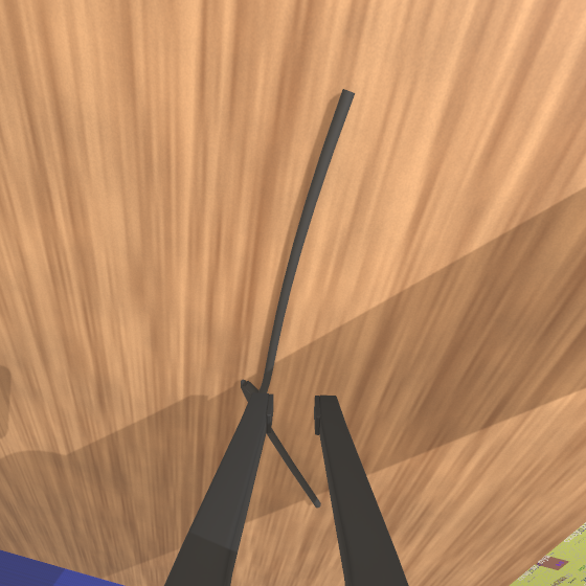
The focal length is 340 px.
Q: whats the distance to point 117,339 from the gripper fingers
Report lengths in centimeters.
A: 11.0 centimetres
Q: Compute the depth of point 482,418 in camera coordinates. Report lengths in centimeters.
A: 17.6 centimetres
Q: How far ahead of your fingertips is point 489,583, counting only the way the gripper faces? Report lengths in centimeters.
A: 4.4 centimetres
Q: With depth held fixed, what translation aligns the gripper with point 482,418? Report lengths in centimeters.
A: right: 9.8 centimetres, down: 2.4 centimetres
